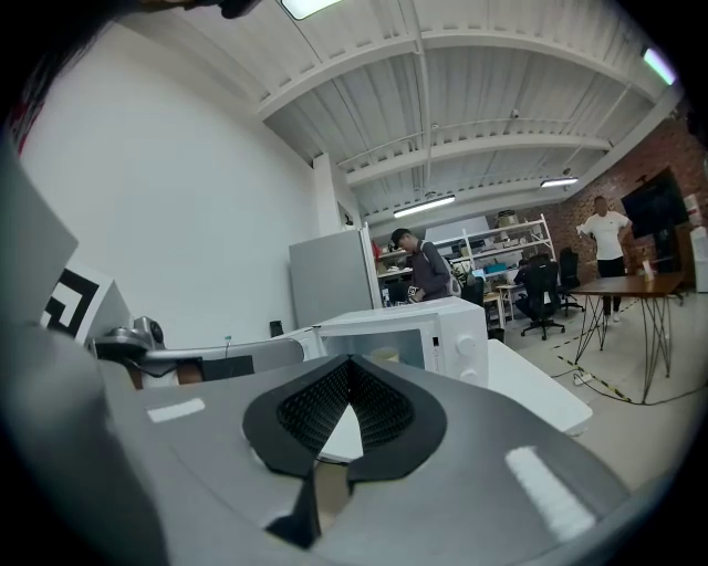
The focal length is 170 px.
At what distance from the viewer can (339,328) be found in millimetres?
426

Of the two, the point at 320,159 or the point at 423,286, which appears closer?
the point at 423,286

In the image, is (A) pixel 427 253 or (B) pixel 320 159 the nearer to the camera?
(A) pixel 427 253

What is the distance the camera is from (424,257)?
1370 millimetres

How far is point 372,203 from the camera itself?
331.3 centimetres

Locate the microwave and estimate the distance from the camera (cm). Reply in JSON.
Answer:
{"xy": [459, 326], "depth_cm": 28.8}

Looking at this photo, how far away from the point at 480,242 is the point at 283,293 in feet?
12.992

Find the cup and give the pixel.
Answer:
[383,355]

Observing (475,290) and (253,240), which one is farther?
(475,290)

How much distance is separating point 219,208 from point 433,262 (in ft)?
4.988

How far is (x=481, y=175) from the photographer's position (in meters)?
2.442

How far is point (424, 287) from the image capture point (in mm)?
1324

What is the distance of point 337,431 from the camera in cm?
31.3

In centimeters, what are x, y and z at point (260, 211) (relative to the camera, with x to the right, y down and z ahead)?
(-63.5, -44.6, 100.6)

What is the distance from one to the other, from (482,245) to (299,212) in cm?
375.3

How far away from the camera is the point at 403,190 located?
2.933m

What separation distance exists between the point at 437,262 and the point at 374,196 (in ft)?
7.530

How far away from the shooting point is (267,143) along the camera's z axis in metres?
1.133

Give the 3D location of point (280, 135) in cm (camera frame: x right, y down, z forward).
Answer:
(-81.2, -157.0, 142.1)
